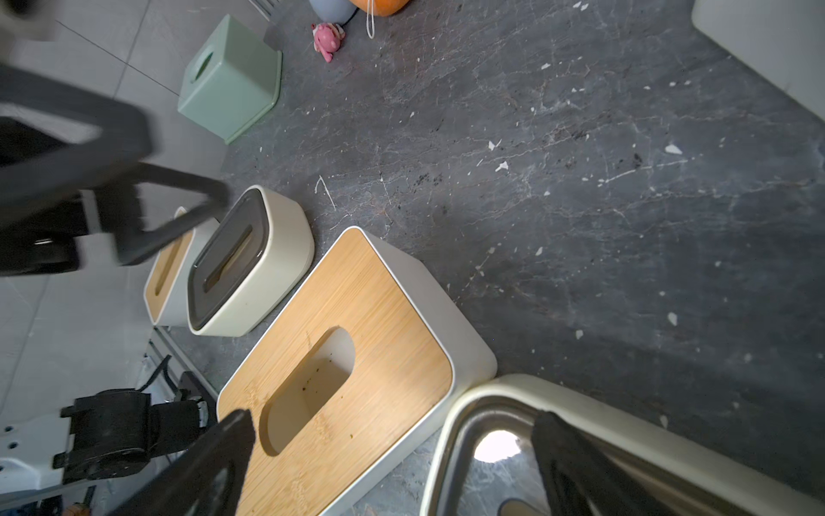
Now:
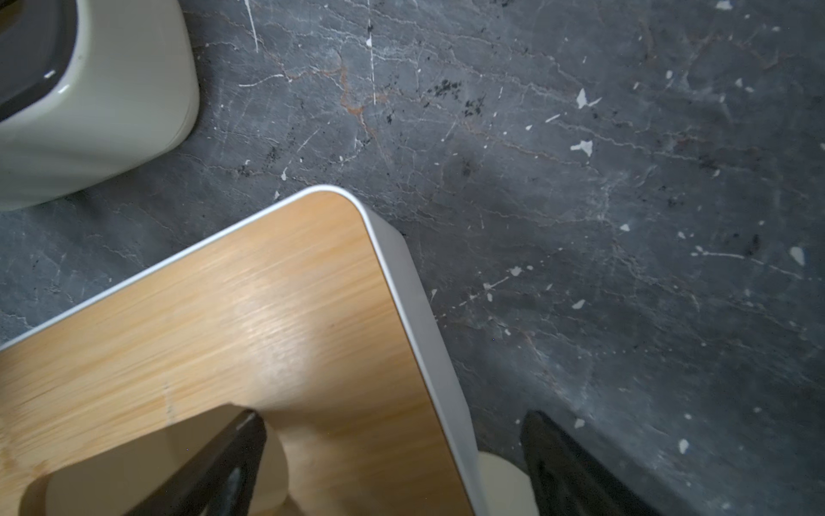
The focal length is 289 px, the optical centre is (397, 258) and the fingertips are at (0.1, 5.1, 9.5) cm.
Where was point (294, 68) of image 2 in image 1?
[351, 208]
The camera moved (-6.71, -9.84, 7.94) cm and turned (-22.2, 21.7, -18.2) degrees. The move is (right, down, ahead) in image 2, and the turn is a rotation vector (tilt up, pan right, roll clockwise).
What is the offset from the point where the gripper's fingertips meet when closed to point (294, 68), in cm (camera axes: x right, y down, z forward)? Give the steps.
Match in image 1: (351, 208)
Lens distortion: small, but non-square pixels can throw off triangulation
Depth ≈ 18.6 cm
Right of the camera ≈ -6.6 cm
Down from the camera ≈ -11.4 cm
From the fingertips = (right, down, depth) - fingertips = (-6.6, -11.4, 18.6) - (0.1, 5.1, 9.5) = (-6.7, -16.5, 9.1) cm
If I closed now, would that point be between the fingertips? no
